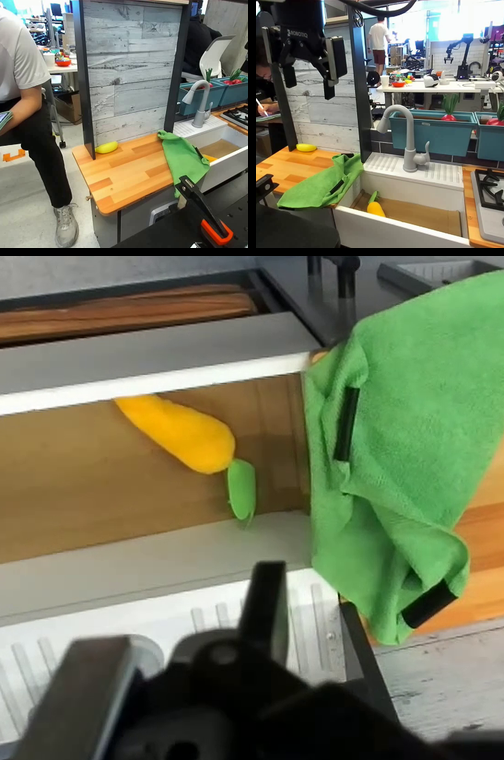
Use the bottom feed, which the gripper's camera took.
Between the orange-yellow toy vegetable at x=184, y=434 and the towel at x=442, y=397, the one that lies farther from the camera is the orange-yellow toy vegetable.
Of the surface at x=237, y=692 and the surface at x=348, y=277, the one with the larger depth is the surface at x=348, y=277.
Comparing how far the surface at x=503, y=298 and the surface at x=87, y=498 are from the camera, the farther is the surface at x=87, y=498.
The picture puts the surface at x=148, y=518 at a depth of 59.7 cm.
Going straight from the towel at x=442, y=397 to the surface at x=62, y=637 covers 32.8 cm.
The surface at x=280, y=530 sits 58.4 cm from the camera.
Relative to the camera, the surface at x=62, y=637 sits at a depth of 53.0 cm.
